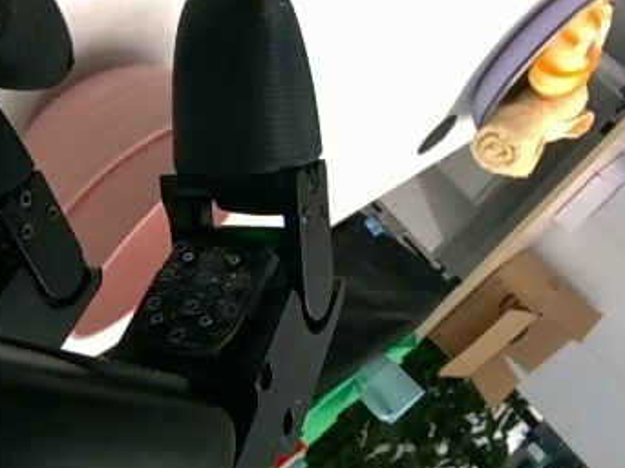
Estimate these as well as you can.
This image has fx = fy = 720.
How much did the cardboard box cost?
I can't tell what the cardboard box cost from a photo.
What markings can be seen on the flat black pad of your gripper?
Small diamond and other angular shapes
Identify whichever of point (598, 203) and point (390, 11) lies farther from the camera.
Farther: point (598, 203)
Any idea how far point (516, 147) is from the bowl at (114, 150)? Report lengths in millimeters.
approx 505 millimetres
What depth does the camera see the bowl at (114, 150) at? Report lengths in millimeters.
Roughly 288 millimetres.
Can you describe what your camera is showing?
My black gripper fingers are over a white surface with a round pink dish, near a purple-rimmed container holding orange and tan items, with an open cardboard box and other clutter in the background.
